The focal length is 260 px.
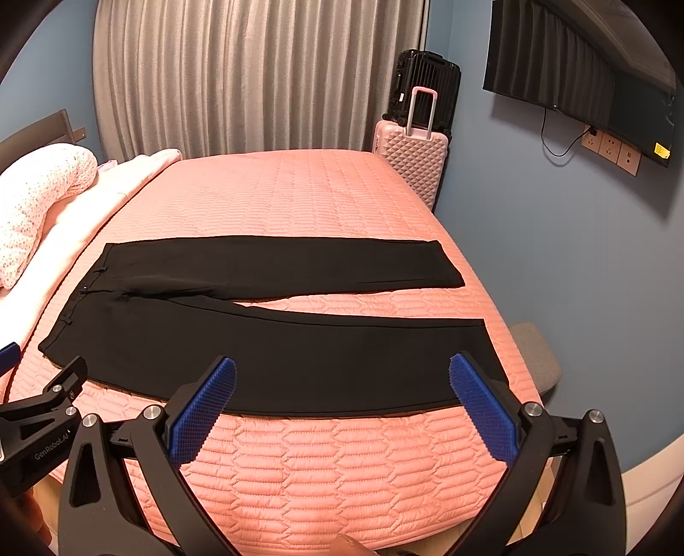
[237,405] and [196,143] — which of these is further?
[196,143]

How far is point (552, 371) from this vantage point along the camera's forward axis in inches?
27.44

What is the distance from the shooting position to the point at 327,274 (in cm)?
55.2

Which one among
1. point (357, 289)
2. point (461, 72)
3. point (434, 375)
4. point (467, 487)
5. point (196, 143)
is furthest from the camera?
point (196, 143)

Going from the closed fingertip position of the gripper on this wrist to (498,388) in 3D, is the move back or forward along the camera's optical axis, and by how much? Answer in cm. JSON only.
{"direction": "back", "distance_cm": 4.8}

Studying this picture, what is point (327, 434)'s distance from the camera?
0.326 metres

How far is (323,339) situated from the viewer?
43.5cm

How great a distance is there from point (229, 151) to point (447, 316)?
1.767m

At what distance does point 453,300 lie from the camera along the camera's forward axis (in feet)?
1.792

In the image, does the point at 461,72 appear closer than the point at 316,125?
Yes

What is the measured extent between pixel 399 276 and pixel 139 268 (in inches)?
24.90

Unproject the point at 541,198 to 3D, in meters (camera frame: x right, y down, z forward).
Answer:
(0.865, -0.355, 0.839)

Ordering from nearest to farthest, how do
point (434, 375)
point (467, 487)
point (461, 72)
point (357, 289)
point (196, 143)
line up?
point (467, 487), point (434, 375), point (357, 289), point (461, 72), point (196, 143)

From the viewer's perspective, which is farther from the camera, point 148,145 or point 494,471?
point 148,145

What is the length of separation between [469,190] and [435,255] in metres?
0.994

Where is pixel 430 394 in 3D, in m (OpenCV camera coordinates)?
(0.144, 0.182, 0.375)

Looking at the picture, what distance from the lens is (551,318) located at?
84.2 cm

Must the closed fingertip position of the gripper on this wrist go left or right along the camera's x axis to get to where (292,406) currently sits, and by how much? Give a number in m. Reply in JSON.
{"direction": "left", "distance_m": 0.071}

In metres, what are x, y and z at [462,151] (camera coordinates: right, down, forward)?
(0.746, -0.796, 1.341)

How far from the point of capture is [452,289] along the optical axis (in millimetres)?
574

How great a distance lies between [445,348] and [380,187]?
27.46 inches

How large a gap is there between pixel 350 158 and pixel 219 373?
4.239ft

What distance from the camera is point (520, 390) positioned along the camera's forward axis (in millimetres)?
388

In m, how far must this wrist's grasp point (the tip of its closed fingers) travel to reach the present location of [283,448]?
0.274

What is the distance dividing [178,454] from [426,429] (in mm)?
376

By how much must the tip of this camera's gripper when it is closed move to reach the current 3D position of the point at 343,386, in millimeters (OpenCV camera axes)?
(3, 125, 247)

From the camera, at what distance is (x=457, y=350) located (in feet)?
1.451
